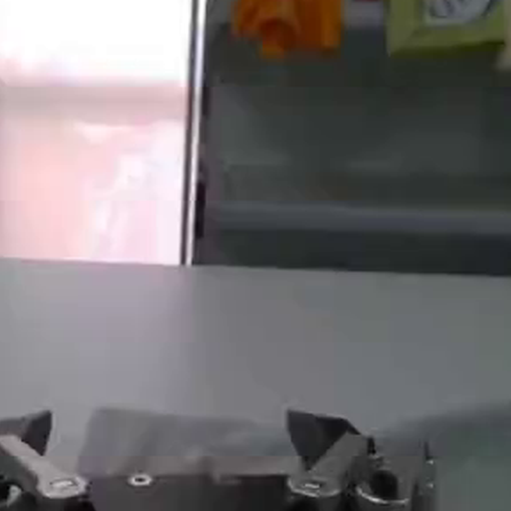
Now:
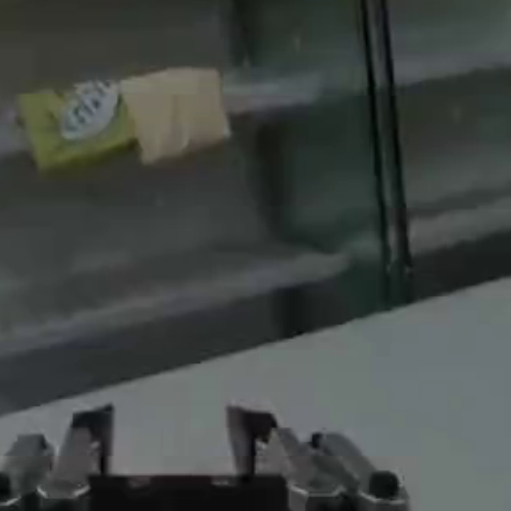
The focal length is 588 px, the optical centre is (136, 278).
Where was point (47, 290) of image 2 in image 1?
[322, 177]
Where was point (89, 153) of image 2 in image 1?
[447, 44]
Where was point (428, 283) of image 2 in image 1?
out of view
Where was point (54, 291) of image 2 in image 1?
[331, 180]
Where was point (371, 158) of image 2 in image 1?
out of view
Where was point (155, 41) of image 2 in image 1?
out of view
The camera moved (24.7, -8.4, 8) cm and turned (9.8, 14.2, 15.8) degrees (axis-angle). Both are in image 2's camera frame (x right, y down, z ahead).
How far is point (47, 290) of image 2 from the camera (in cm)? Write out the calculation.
Same point in image 1: (322, 177)
Lens distortion: small
Corrected for the turn = (322, 177) rotated by (-9.8, -14.2, -15.8) degrees = (151, 255)
Parallax in x = 151 - 47 = 104 px
Pixels from centre = 151 - 136 = 15 px
Depth = (focal length * move right - pixels from centre * move ahead) / parallax = (588 * 24.7 - 15 * 8) / 104 = (14523.6 - 120) / 104 = 14403.6 / 104 = 138.5 cm
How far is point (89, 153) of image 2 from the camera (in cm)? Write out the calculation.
Same point in image 1: (447, 44)
Lens distortion: small
Corrected for the turn = (447, 44) rotated by (-9.8, -14.2, -15.8) degrees = (218, 120)
Parallax in x = 218 - 89 = 129 px
Pixels from centre = 218 - 136 = 82 px
Depth = (focal length * move right - pixels from centre * move ahead) / parallax = (588 * 24.7 - 82 * 8) / 129 = (14523.6 - 656) / 129 = 13867.6 / 129 = 107.5 cm
